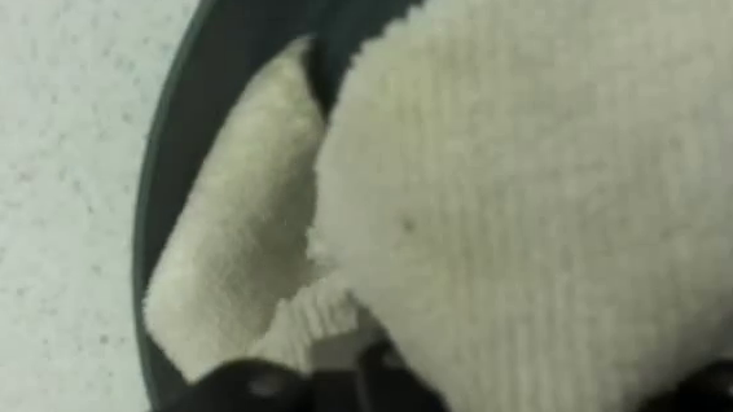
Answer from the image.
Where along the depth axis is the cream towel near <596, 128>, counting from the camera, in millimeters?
122 millimeters.
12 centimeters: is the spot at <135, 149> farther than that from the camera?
Yes.
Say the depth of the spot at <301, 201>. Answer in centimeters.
17.6 centimeters.
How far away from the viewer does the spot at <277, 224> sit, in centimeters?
17.7 centimeters.
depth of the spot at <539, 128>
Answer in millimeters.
123 millimeters.
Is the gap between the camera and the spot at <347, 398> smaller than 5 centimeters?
No.
